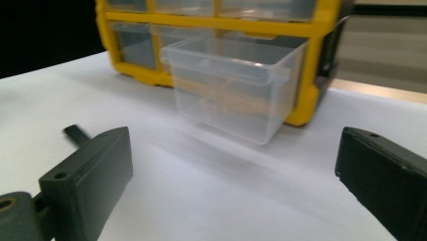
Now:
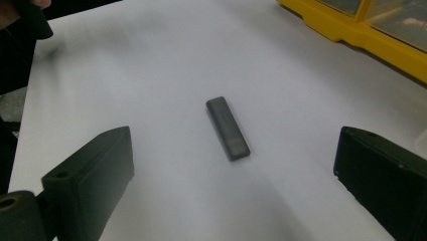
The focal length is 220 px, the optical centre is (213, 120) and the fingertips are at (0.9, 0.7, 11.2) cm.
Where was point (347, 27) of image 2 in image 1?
[155, 76]
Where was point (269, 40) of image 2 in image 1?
[113, 93]
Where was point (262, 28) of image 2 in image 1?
[107, 87]
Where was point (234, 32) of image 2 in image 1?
[86, 92]
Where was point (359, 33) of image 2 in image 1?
[162, 78]
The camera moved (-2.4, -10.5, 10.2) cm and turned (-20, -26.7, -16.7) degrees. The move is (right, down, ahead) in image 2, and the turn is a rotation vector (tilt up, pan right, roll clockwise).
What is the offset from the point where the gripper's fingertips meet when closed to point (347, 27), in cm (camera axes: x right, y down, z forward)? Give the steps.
Match in image 1: (155, 76)
Lens distortion: small
Corrected for the turn = (155, 76) rotated by (20, 26.7, 16.7) degrees = (289, -16)
Parallax in x = 289 - 347 = -58 px
Pixels from centre = 289 - 213 = 76 px
Depth = (focal length * move right - pixels from centre * move ahead) / parallax = (220 * (-2.4) - 76 * 10.2) / (-58) = (-528 - 775.2) / (-58) = -1303.2 / (-58) = 22.5 cm
Right of the camera ~ 14.0 cm
Down from the camera ~ -9.6 cm
Offset = (right, down, depth) - fingertips = (14.0, -9.6, 22.5) - (0.9, 0.7, 11.2) = (13.1, -10.3, 11.3) cm
Between the fingers? no
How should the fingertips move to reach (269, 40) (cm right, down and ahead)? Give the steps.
Match in image 1: (113, 93)
Lens distortion: small
Corrected for the turn = (113, 93) rotated by (20, 26.7, 16.7) degrees = (240, -1)
Parallax in y = -1 - 40 = -41 px
Pixels from centre = -1 - 120 = -121 px
Depth = (focal length * move down - pixels from centre * move ahead) / parallax = (220 * (-10.5) - (-121) * 10.2) / (-41) = (-2310 - (-1234.2)) / (-41) = -1075.8 / (-41) = 26.2 cm
Right of the camera = (x - centre x) * depth / focal length = (269 - 213) * 26.2 / 220 = 6.7 cm
Down from the camera = (y - centre y) * depth / focal length = (40 - 120) * 26.2 / 220 = -9.5 cm
Offset = (right, down, depth) - fingertips = (6.7, -9.5, 26.2) - (0.9, 0.7, 11.2) = (5.8, -10.2, 15.0) cm
Between the fingers? no
